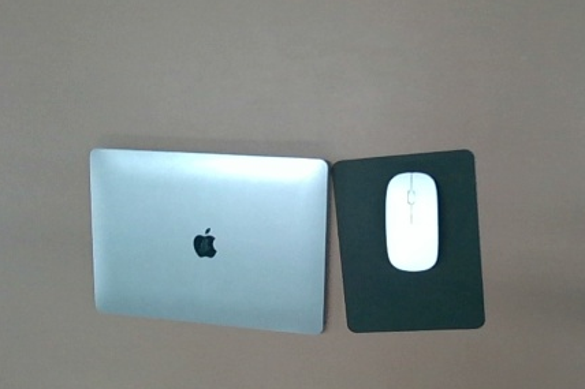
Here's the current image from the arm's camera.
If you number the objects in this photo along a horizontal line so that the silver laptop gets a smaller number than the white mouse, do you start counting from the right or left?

Left

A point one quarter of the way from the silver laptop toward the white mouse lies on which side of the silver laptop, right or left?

Right

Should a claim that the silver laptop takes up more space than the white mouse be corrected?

No

